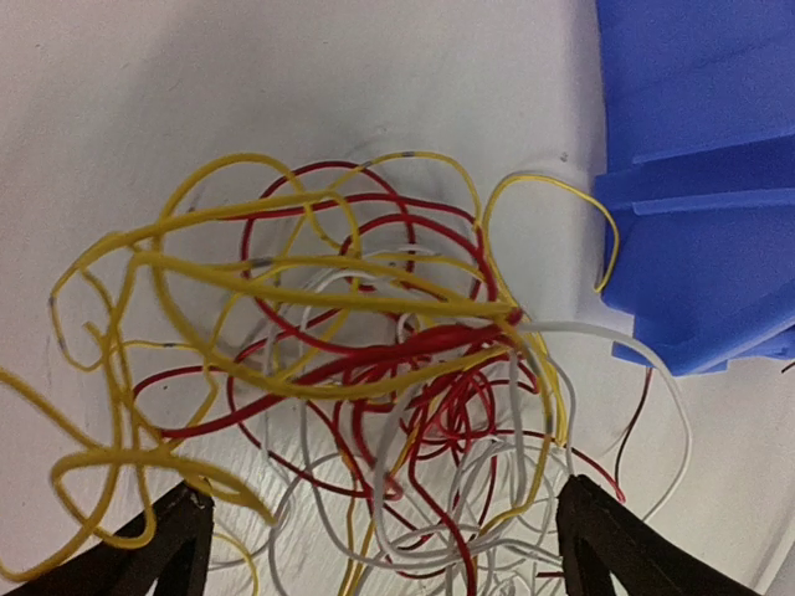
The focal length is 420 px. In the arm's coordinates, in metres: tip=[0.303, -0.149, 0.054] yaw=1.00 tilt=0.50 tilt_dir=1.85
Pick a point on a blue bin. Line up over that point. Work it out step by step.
Blue bin: pixel (697, 186)
Where the gripper would land: (335, 433)
Offset right in the picture ≈ 0.101 m
Offset up in the picture ≈ 0.085 m
Picture right, in the arm's axes = (cos(yaw), sin(yaw)) = (cos(1.00), sin(1.00)) = (0.540, 0.841)
Picture up, in the arm's axes = (-sin(yaw), cos(yaw)) = (-0.841, 0.540)
Move = offset right × picture right + offset up × picture up = 0.101 × (0.540, 0.841) + 0.085 × (-0.841, 0.540) = (-0.017, 0.131) m
Target = tip + move = (0.303, -0.149) + (-0.017, 0.131) = (0.286, -0.018) m
Length of the move = √((-0.017)² + 0.131²) = 0.132 m
Lined up before moving (within 0.02 m)? 0.132 ≥ 0.02, so no
